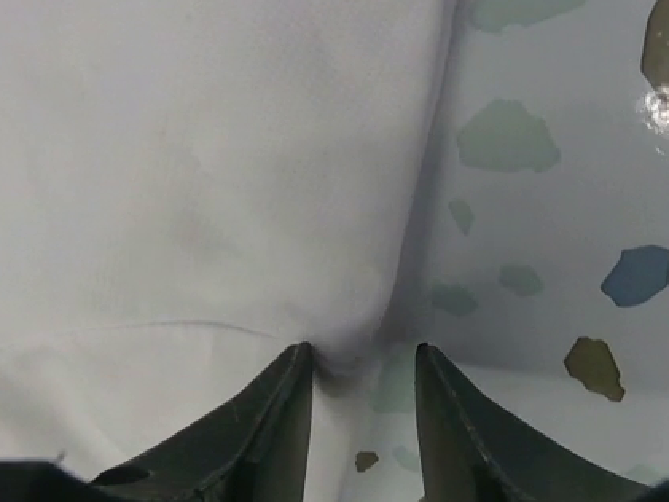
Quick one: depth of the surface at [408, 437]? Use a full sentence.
Along the camera's viewing axis, the surface at [408, 437] is 16.9 centimetres out.

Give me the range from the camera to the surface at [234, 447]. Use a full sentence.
The surface at [234, 447] lies at roughly 8.5 centimetres from the camera.

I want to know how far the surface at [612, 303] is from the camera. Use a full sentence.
Along the camera's viewing axis, the surface at [612, 303] is 13.1 centimetres out.

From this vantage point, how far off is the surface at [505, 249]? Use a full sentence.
From the lens, the surface at [505, 249] is about 13.3 centimetres away.

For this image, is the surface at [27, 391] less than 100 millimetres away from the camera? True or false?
false

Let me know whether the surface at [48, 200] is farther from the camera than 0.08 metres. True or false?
true

